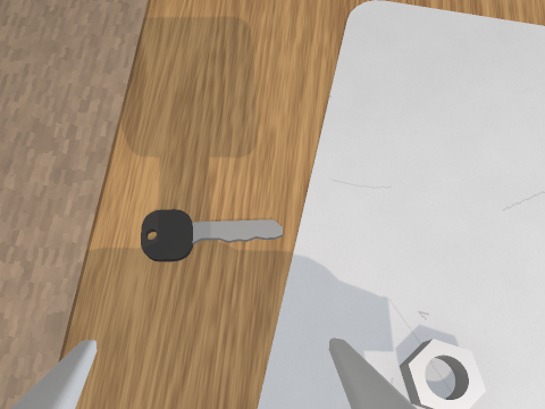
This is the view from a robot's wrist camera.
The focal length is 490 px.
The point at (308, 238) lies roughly 73 millimetres from the fingertips.
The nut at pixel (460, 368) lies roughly 85 millimetres from the fingertips.
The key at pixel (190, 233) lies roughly 69 millimetres from the fingertips.
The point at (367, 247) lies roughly 81 millimetres from the fingertips.
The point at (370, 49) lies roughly 145 millimetres from the fingertips.
